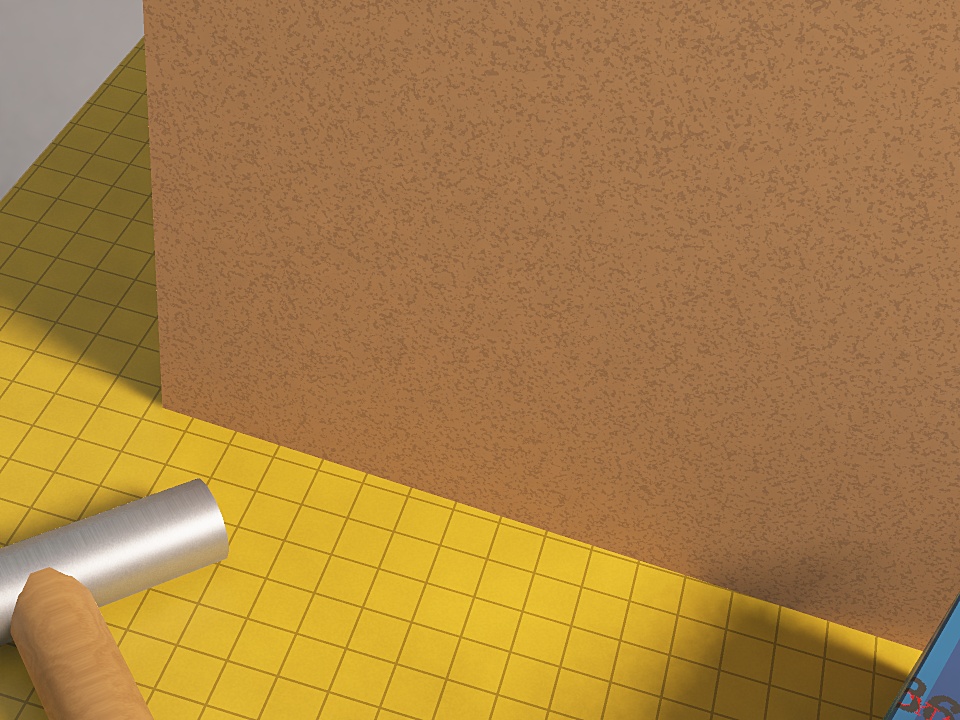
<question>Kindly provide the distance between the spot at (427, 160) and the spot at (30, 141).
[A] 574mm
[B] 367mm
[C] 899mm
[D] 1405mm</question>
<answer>D</answer>
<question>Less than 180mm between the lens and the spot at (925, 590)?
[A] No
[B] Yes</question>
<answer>A</answer>
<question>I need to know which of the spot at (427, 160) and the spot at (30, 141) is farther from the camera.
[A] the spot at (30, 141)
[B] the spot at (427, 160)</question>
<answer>A</answer>
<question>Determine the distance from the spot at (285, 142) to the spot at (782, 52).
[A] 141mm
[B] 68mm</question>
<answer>A</answer>
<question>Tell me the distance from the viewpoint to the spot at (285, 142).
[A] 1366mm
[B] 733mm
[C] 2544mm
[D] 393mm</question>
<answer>D</answer>
